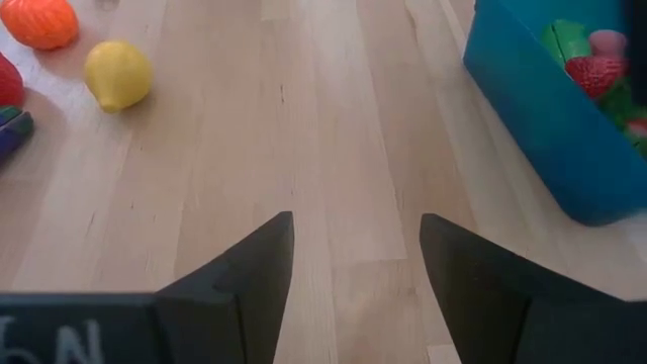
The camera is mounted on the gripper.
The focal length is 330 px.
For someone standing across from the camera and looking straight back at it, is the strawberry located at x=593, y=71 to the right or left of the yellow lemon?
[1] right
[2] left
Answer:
[2] left
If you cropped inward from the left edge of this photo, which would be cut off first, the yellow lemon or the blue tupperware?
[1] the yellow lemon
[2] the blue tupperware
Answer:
[1] the yellow lemon
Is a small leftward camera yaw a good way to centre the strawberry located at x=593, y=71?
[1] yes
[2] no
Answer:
[2] no
